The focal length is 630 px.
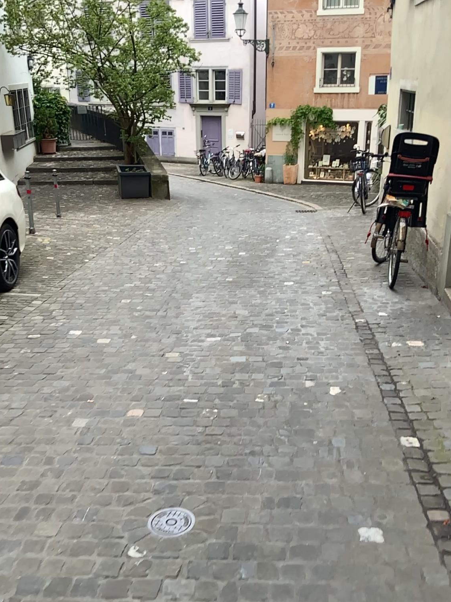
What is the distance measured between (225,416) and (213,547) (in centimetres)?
109

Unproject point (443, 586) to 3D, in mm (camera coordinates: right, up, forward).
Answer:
(724, -947, 2095)

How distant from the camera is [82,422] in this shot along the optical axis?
336 centimetres

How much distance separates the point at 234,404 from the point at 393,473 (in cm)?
102

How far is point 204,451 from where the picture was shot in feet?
9.94

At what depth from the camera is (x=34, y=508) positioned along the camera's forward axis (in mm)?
2603

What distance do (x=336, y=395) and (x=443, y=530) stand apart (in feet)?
4.13

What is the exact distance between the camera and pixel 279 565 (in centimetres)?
223

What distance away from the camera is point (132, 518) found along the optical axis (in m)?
2.53

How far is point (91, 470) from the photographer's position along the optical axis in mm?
2893

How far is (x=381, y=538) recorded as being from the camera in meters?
2.35

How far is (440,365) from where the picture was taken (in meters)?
3.96

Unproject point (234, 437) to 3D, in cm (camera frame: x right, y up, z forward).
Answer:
(5, -68, 316)

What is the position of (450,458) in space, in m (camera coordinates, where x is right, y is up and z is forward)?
(1.03, -0.72, 2.91)

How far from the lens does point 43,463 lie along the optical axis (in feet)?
9.68
